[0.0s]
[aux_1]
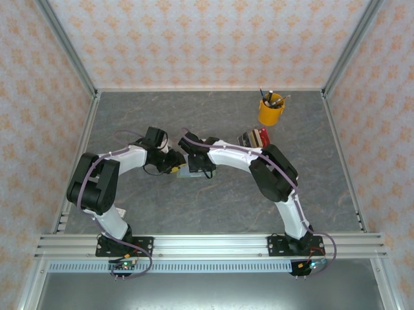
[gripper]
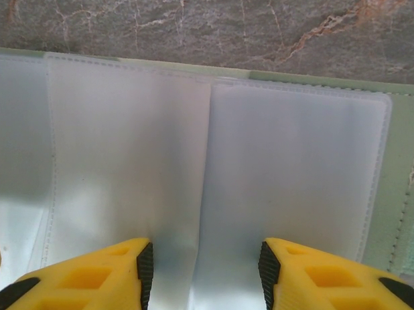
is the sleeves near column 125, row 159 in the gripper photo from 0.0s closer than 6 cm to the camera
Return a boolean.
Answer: False
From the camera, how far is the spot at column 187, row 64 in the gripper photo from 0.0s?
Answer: Around 8.9 cm.
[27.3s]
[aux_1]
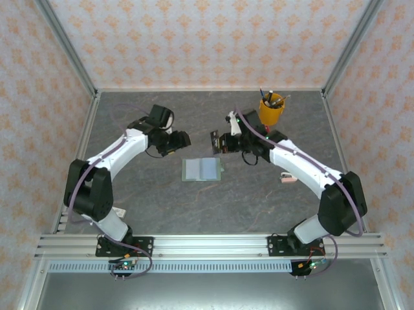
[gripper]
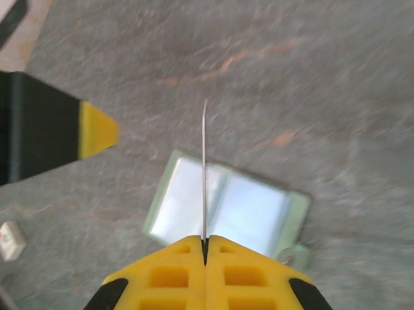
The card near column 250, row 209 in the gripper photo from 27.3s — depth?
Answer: Around 24.7 cm.
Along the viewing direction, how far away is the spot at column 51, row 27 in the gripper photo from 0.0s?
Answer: Around 9.2 cm.
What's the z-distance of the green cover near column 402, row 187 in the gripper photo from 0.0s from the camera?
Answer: Around 8.9 cm.
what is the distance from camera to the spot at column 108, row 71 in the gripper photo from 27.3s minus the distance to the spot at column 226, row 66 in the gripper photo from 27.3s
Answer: Around 9.7 cm.
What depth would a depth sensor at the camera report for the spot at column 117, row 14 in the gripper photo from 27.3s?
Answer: Around 41.6 cm.
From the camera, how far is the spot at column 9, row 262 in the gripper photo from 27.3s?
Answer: Around 42.0 cm.
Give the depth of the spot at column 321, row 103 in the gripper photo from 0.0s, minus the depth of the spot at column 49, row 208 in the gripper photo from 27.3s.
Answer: -31.7 cm.
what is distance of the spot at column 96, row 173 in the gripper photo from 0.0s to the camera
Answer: Around 9.2 cm.
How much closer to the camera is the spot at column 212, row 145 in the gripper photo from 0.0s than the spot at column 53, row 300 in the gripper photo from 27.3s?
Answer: 27.3 cm.
